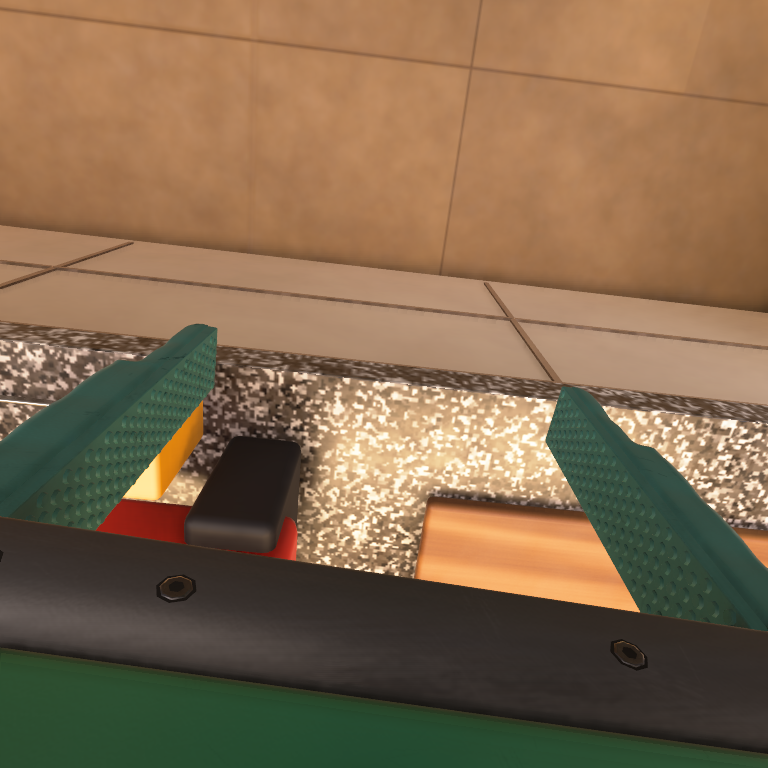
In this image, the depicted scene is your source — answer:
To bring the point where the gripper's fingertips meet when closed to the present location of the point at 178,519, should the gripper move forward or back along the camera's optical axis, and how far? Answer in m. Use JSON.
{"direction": "forward", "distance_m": 0.169}

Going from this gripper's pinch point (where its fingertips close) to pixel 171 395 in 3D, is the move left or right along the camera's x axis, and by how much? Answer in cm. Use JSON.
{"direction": "left", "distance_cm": 6.3}

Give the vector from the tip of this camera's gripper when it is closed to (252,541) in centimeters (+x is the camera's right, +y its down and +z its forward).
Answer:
(-8.5, 10.0, 14.4)

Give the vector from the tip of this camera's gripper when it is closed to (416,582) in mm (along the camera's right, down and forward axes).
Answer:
(3, 27, -131)

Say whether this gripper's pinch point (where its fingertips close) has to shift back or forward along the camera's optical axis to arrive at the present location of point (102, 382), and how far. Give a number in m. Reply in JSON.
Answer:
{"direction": "back", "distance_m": 0.067}

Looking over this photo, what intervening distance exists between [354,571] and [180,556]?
0.078 feet

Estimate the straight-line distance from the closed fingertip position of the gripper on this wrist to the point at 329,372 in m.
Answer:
0.238

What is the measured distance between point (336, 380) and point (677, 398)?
0.294m

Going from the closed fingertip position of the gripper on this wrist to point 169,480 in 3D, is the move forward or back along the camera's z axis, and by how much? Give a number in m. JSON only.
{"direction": "forward", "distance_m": 0.147}

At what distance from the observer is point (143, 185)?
1.237 meters

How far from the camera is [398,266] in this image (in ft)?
4.259

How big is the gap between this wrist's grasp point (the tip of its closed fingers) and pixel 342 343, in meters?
0.556

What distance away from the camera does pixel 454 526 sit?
46.9 centimetres

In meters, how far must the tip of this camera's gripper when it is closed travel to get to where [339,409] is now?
0.244

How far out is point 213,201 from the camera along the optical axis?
1.248 metres

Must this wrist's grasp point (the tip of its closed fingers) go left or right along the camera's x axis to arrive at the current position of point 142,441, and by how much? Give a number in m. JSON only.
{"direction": "left", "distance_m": 0.065}

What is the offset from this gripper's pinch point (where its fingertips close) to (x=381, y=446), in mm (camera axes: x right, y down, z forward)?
(-3, 52, 253)

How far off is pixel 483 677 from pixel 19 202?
152.7 cm

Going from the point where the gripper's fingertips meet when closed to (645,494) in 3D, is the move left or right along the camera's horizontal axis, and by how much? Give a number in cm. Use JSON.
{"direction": "right", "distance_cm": 6.5}

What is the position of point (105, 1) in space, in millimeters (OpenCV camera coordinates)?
(-559, -768, 1104)
